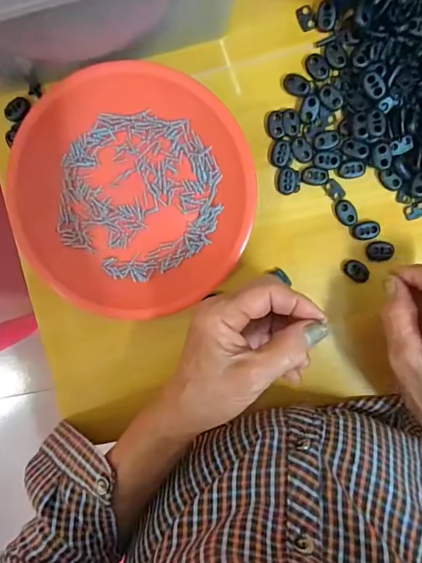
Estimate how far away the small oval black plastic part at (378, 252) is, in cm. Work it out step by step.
Edges: (365, 251), (394, 251)
Physical span: about 2.4 cm
Span in pixels = 394 - 365 = 29 px
Focal length: about 410 px
Distance from the camera = focal length * physical span / span in pixels = 410 * 2.4 / 29 = 33.9 cm
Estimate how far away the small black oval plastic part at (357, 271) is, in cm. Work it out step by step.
Edges: (343, 271), (369, 271)
Physical span: about 2.2 cm
Span in pixels = 369 - 343 = 26 px
Distance from the camera = focal length * physical span / span in pixels = 410 * 2.2 / 26 = 34.7 cm
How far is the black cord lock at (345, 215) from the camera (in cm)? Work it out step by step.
Edges: (346, 199), (346, 226)
Physical span: about 2.2 cm
Span in pixels = 226 - 199 = 27 px
Distance from the camera = focal length * physical span / span in pixels = 410 * 2.2 / 27 = 33.4 cm
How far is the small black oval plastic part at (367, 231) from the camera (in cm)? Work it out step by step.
Edges: (351, 230), (380, 230)
Physical span: about 2.4 cm
Span in pixels = 380 - 351 = 29 px
Distance from the camera = focal length * physical span / span in pixels = 410 * 2.4 / 29 = 33.9 cm
